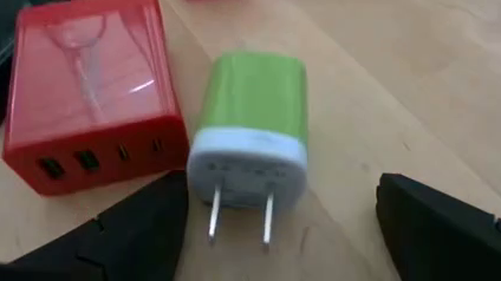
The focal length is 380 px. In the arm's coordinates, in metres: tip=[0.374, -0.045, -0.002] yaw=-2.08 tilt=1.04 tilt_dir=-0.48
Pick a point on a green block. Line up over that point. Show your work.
Green block: pixel (247, 124)
Where the gripper would land: (280, 185)
Error right in the picture ≈ -0.008 m
Error up in the picture ≈ 0.000 m
Picture right, in the arm's axes = (cos(yaw), sin(yaw)) = (cos(-2.08), sin(-2.08)) = (-0.487, -0.873)
Picture up, in the arm's axes = (-sin(yaw), cos(yaw)) = (0.873, -0.487)
Move = error right · picture right + error up · picture up = -0.008 · (-0.487, -0.873) + 0.000 · (0.873, -0.487) = (0.004, 0.007) m
New position = tip + move = (0.374, -0.045) + (0.004, 0.007) = (0.378, -0.038) m
Length of the move = √(0.004² + 0.007²) = 0.008 m
Lined up before moving (within 0.02 m)? 0.008 < 0.02, so yes
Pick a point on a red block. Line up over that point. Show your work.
Red block: pixel (93, 87)
Where the gripper would land: (280, 185)
Error right in the picture ≈ -0.048 m
Error up in the picture ≈ 0.014 m
Picture right, in the arm's axes = (cos(yaw), sin(yaw)) = (cos(-2.08), sin(-2.08)) = (-0.487, -0.873)
Picture up, in the arm's axes = (-sin(yaw), cos(yaw)) = (0.873, -0.487)
Move = error right · picture right + error up · picture up = -0.048 · (-0.487, -0.873) + 0.014 · (0.873, -0.487) = (0.036, 0.035) m
New position = tip + move = (0.374, -0.045) + (0.036, 0.035) = (0.410, -0.010) m
Length of the move = √(0.036² + 0.035²) = 0.050 m
Lined up before moving (within 0.02 m)? 0.050 ≥ 0.02, so no
